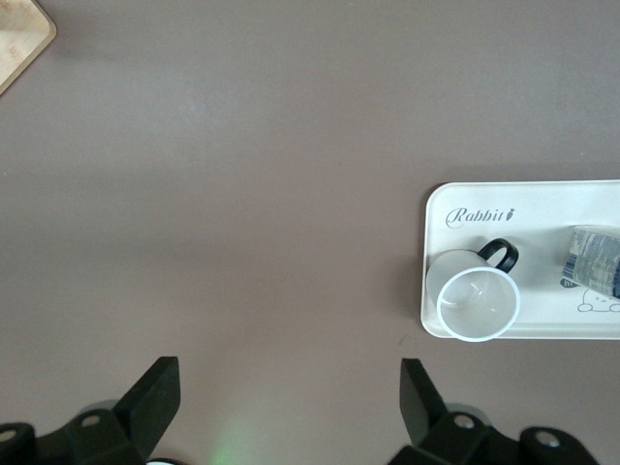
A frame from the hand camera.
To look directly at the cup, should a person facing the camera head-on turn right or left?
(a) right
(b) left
(b) left
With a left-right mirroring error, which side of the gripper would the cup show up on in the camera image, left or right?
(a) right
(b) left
(b) left
